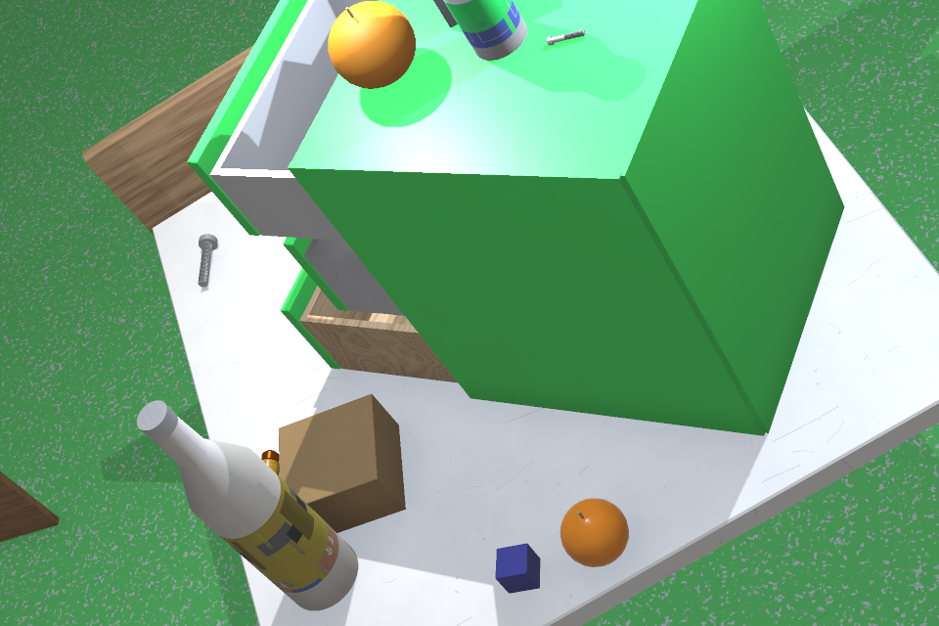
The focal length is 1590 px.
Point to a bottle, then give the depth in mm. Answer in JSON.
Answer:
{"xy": [255, 513], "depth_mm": 1416}

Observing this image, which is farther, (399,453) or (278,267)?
(278,267)

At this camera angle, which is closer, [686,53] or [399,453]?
[686,53]

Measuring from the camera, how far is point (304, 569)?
148.5cm

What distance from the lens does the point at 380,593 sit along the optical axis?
151.8 centimetres

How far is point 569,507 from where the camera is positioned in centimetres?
148.1

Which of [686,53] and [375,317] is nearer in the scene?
[686,53]

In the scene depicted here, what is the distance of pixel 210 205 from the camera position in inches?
77.99

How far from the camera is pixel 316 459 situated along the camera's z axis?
1.568m

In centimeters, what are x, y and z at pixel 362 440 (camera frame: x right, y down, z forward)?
(-10.5, 12.5, 155.6)

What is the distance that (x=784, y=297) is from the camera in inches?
56.74

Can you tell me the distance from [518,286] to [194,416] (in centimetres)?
153.4

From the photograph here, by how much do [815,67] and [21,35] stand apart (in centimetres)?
206.0

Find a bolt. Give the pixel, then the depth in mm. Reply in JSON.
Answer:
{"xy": [564, 37], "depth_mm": 1285}

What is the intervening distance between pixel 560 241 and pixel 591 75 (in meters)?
0.134

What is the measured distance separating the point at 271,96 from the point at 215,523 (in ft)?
1.315

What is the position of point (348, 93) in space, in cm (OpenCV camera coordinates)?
(-10.4, -19.0, 137.4)

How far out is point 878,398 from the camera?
1406 millimetres

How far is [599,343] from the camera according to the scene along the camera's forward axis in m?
1.405
